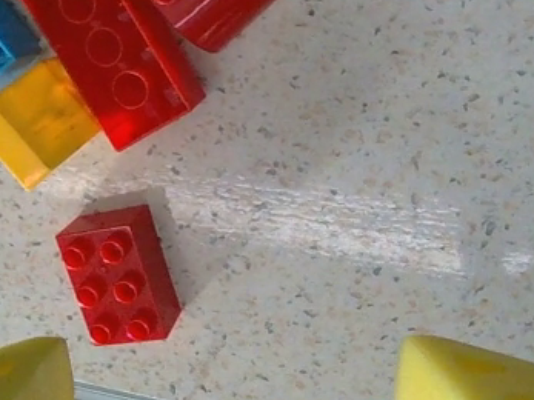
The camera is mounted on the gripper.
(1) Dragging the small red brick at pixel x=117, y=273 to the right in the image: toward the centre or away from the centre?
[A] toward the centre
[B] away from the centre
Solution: [A] toward the centre
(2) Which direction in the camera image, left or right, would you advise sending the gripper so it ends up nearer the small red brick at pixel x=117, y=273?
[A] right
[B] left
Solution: [B] left
